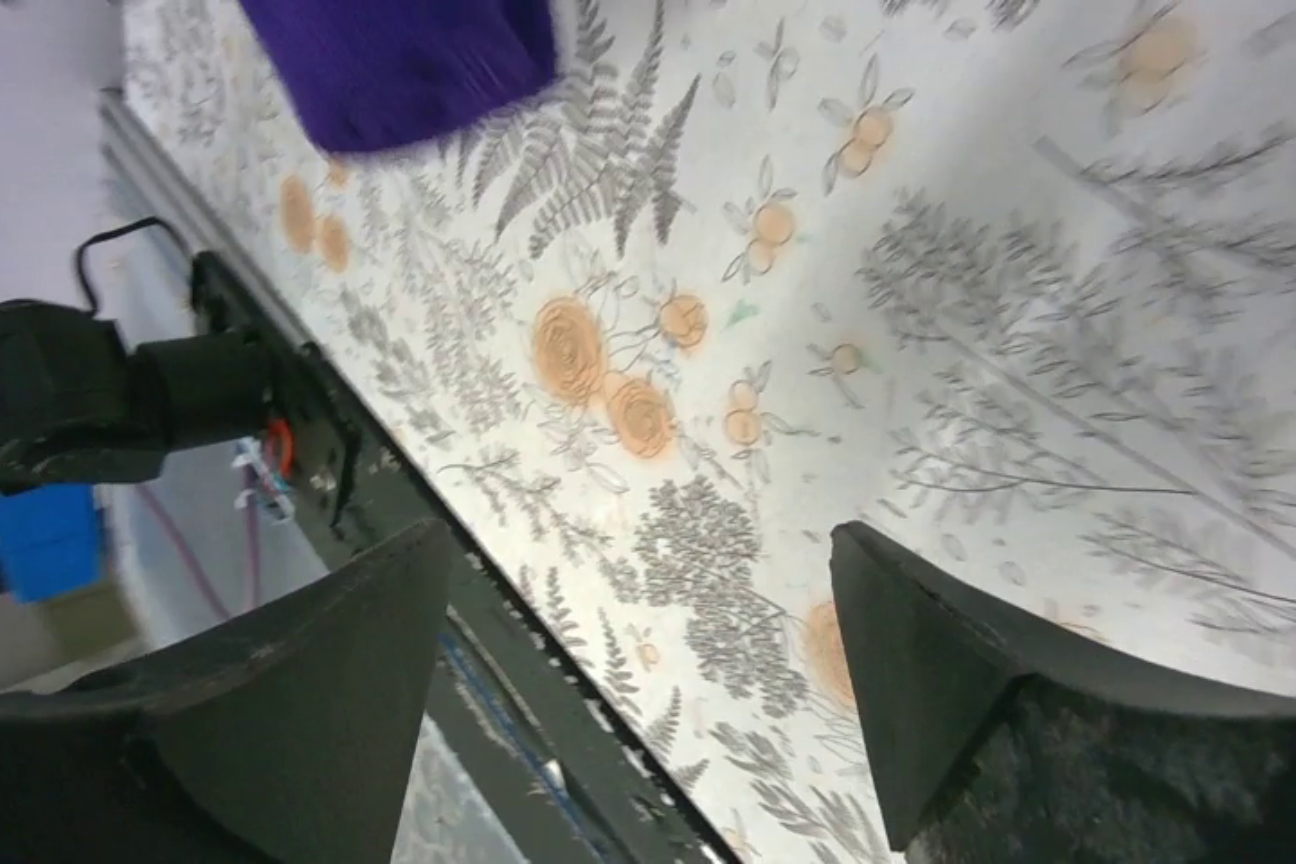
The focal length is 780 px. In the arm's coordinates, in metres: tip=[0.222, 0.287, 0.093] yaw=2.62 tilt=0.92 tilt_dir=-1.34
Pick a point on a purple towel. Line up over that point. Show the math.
Purple towel: at (396, 67)
Spot straight below the gripper: (864, 439)
Offset right in the image ≈ -0.071 m
Offset up in the image ≈ 0.092 m
Image right, in the arm's axes = (cos(yaw), sin(yaw)) = (cos(2.62), sin(2.62)) = (-0.867, 0.498)
Image up, in the arm's axes = (-sin(yaw), cos(yaw)) = (-0.498, -0.867)
Move = offset right · image right + offset up · image up = -0.071 · (-0.867, 0.498) + 0.092 · (-0.498, -0.867) = (0.016, -0.115) m
Goal = tip + move = (0.222, 0.287) + (0.016, -0.115) = (0.238, 0.172) m
Distance to move = √(0.016² + (-0.115)²) = 0.116 m
Lined up to begin with (within 0.02 m)? 0.116 ≥ 0.02, so no
